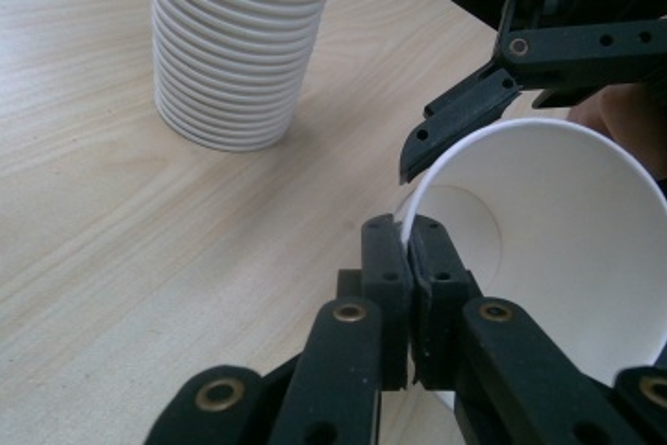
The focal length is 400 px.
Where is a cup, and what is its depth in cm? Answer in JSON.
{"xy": [234, 45], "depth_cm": 16.6}
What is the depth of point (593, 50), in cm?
10.8
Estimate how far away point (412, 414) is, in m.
0.162
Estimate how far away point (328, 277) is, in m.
0.185
